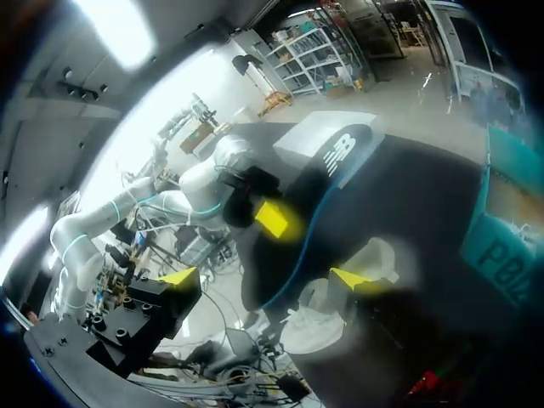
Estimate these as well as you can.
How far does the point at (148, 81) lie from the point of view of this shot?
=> 2.78 metres
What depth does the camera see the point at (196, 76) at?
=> 3.30 metres
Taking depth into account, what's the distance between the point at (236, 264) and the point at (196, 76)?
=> 4.34 metres
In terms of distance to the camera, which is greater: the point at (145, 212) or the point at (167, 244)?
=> the point at (167, 244)
